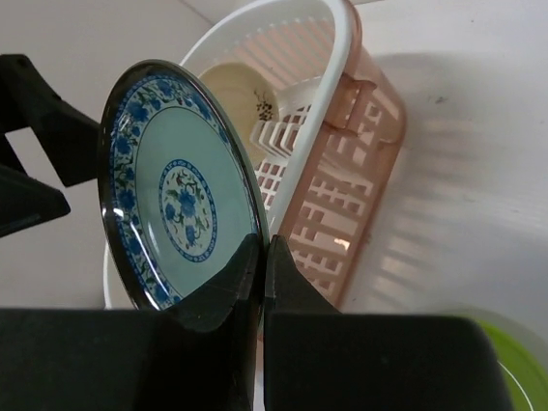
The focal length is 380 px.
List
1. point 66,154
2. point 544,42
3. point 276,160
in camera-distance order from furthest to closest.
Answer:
1. point 276,160
2. point 544,42
3. point 66,154

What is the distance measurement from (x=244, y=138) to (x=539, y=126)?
0.35m

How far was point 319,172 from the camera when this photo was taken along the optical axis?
31.8 centimetres

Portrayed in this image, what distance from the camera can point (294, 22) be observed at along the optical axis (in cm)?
40.9

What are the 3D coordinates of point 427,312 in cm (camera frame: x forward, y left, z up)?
(35.3, -14.4, -10.0)

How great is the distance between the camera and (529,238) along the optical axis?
31.1cm

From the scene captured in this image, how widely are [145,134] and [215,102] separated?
7.0cm

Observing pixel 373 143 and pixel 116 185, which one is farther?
pixel 373 143

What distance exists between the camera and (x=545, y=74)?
33.8 centimetres

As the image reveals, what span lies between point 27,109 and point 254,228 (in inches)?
8.39

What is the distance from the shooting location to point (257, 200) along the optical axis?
143 mm

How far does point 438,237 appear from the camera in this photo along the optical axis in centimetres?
36.6

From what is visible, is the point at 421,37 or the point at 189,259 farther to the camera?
the point at 421,37

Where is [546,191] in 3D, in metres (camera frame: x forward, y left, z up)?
(0.312, -0.230, 0.012)

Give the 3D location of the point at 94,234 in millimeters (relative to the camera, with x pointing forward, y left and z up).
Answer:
(807, 380, -62)

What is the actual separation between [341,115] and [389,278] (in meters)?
0.18

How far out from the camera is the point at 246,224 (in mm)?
155

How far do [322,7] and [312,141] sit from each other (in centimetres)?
14.2

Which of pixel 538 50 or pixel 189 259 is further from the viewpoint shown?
pixel 538 50

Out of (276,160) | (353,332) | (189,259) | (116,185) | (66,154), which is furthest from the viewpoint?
(276,160)

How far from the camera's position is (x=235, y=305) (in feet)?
0.26

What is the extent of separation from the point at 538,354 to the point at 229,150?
292mm

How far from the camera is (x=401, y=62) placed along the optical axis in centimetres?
45.8
